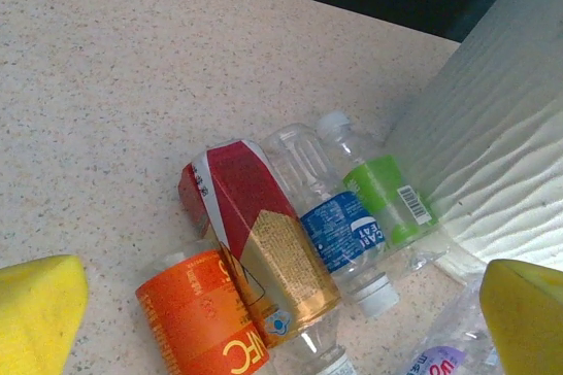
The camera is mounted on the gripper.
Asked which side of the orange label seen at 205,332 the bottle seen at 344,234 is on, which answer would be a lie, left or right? left
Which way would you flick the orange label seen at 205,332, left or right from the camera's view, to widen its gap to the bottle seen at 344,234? left
